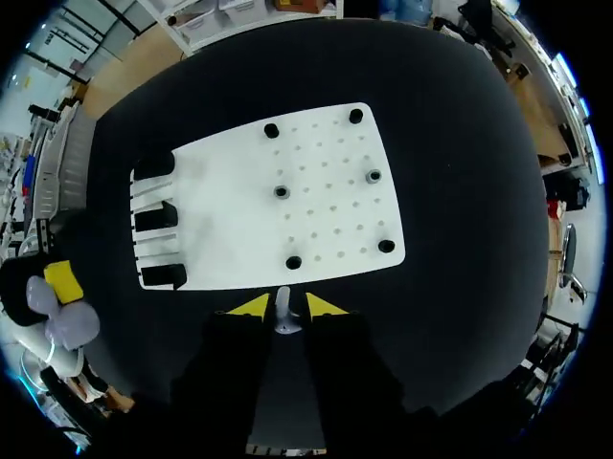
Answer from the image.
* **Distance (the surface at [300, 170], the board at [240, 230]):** 8 cm.
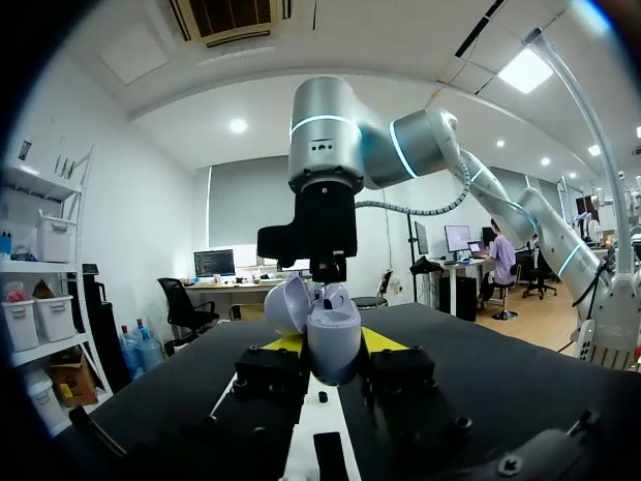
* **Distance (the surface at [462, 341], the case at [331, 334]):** 37 cm.
